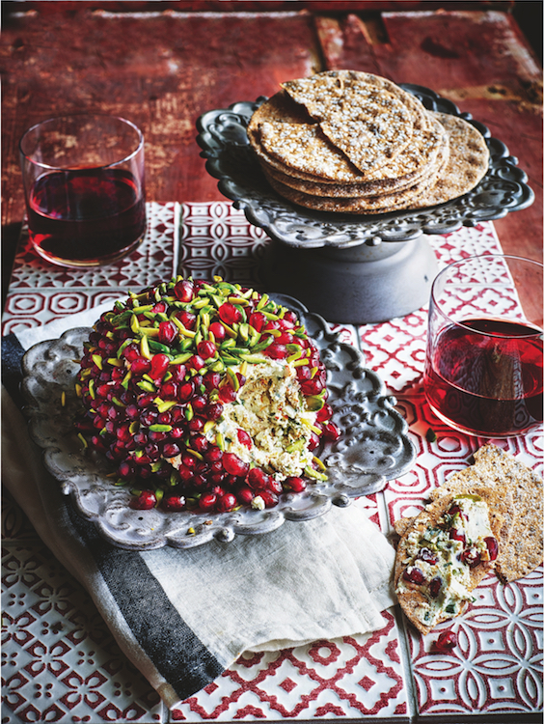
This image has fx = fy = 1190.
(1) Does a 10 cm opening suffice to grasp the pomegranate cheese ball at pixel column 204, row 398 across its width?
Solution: No.
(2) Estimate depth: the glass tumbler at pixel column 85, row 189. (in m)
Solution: I'd estimate 0.899 m.
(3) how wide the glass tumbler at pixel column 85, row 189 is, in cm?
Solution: Maybe 9.1 cm.
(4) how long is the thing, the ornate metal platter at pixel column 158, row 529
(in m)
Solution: It comes to about 0.217 m.
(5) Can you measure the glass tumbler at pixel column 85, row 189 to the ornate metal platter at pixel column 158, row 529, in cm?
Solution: 33.5 cm
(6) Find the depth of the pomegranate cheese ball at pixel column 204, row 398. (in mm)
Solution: Depth: 675 mm.
